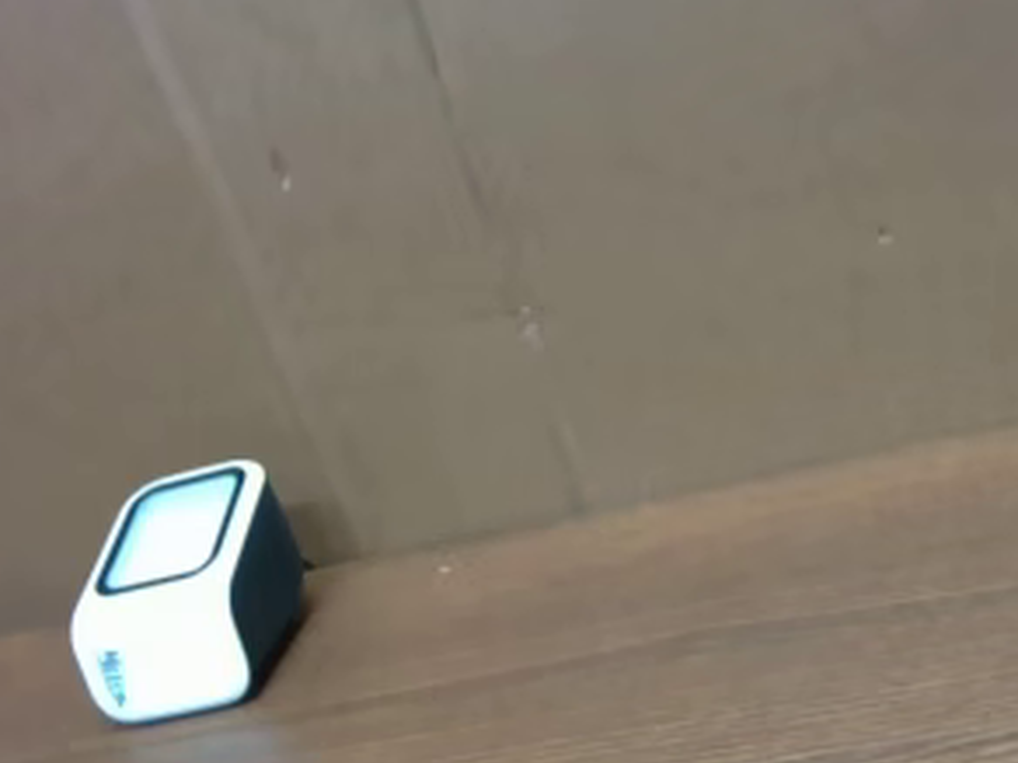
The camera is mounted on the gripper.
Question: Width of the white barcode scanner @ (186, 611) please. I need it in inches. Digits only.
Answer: 4.6

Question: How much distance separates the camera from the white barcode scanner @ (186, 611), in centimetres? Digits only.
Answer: 54.7

